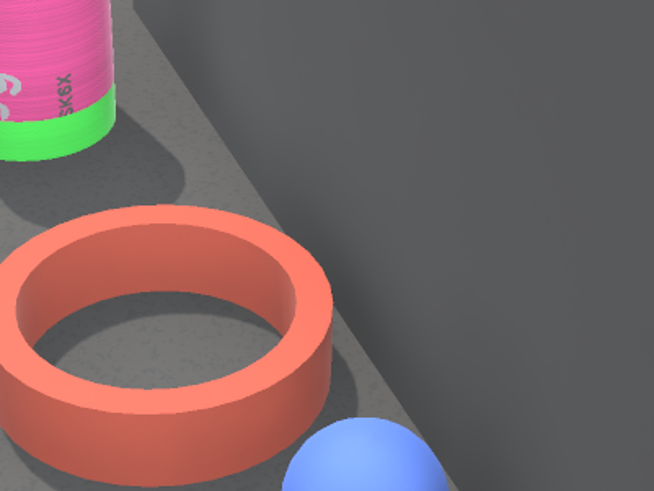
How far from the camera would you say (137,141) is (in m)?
0.592

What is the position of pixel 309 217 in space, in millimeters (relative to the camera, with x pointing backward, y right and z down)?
(-523, -5, -8)

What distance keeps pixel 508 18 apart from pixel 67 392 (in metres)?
0.151

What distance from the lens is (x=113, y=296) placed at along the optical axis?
518 millimetres

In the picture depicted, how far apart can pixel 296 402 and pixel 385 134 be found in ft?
0.240

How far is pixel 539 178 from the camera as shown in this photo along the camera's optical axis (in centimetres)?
37.4

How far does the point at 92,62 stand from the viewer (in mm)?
574

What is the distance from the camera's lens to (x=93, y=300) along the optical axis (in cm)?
51.5

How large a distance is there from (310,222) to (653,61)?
21.2cm

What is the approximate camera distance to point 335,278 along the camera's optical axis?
511 millimetres

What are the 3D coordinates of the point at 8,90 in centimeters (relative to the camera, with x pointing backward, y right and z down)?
(-56.5, -10.2, -5.0)

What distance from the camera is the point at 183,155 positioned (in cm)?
58.5

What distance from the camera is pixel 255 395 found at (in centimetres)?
44.5

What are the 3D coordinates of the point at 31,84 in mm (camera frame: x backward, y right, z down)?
(-564, -95, -52)

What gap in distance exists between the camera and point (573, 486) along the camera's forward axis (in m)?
0.388
